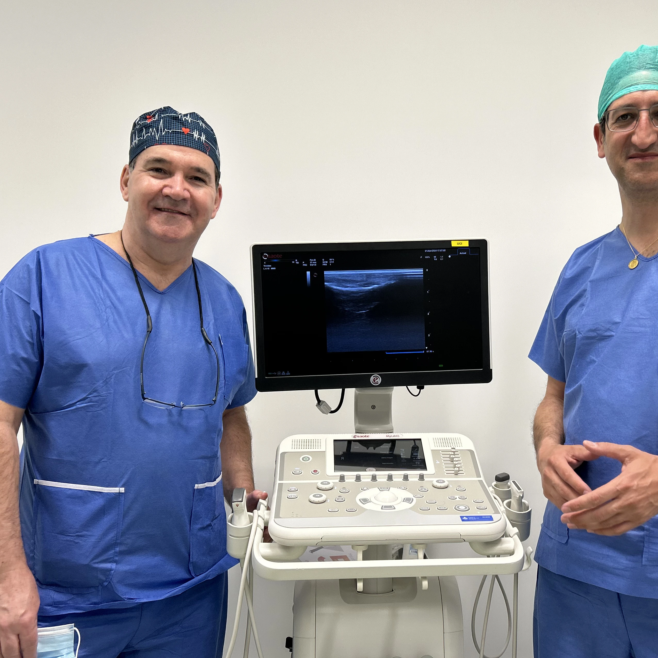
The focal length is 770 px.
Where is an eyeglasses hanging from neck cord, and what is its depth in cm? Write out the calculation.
Position in the image: (149, 332)
Opposite edges: (122, 230), (194, 407)
Size in the image = sqrt((194 - 122)^2 + (407 - 230)^2) = 191 px
True size ≈ 38.7 cm
Distance = focal length * true size / size in the image = 770 * 38.7 / 191 = 156.0 cm
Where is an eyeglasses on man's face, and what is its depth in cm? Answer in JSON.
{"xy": [653, 114], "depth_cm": 145.0}
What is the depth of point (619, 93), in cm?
146.6
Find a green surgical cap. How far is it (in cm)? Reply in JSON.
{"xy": [647, 76], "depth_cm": 144.2}
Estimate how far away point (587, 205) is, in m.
2.07
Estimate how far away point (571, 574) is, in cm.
144.9
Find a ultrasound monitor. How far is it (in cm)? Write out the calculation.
Position in the image: (371, 314)
Opposite edges: (255, 316), (486, 310)
Size in the image = sqrt((486 - 255)^2 + (316 - 310)^2) = 231 px
True size ≈ 47.7 cm
Distance = focal length * true size / size in the image = 770 * 47.7 / 231 = 159.0 cm
